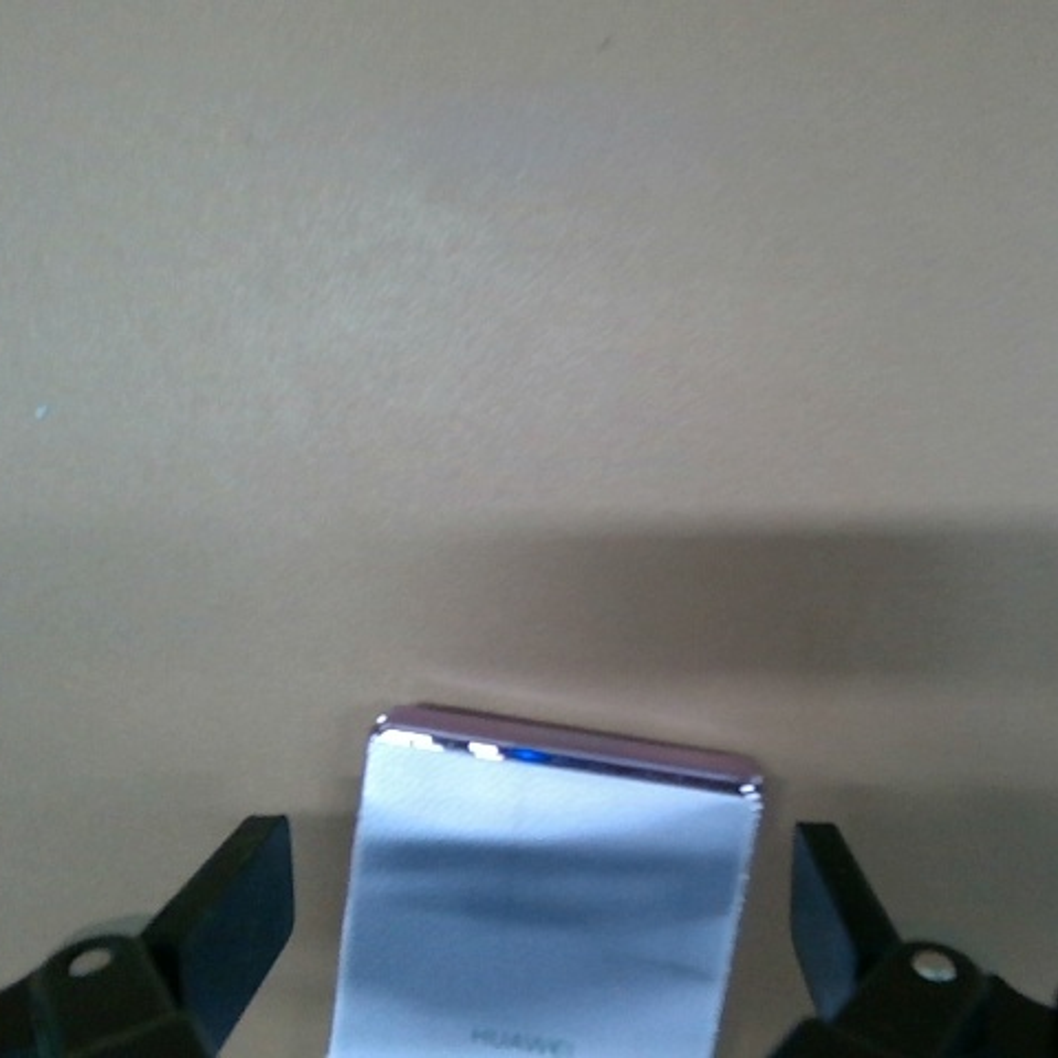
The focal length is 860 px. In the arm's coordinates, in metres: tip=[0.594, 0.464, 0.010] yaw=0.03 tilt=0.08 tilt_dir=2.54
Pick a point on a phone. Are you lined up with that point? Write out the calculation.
Phone: pixel (547, 904)
Spot straight below the gripper: (551, 842)
Error right in the picture ≈ 0.000 m
Error up in the picture ≈ -0.010 m
Picture right, in the arm's axes = (cos(yaw), sin(yaw)) = (cos(0.03), sin(0.03)) = (1.000, 0.030)
Picture up, in the arm's axes = (-sin(yaw), cos(yaw)) = (-0.030, 1.000)
Move = error right × picture right + error up × picture up = 0.000 × (1.000, 0.030) + (-0.010) × (-0.030, 1.000) = (0.000, -0.010) m
Goal = tip + move = (0.594, 0.464) + (0.000, -0.010) = (0.594, 0.454) m
Distance to move = √(0.000² + (-0.010)²) = 0.010 m
Lined up (within 0.02 m)? 0.010 < 0.02, so yes
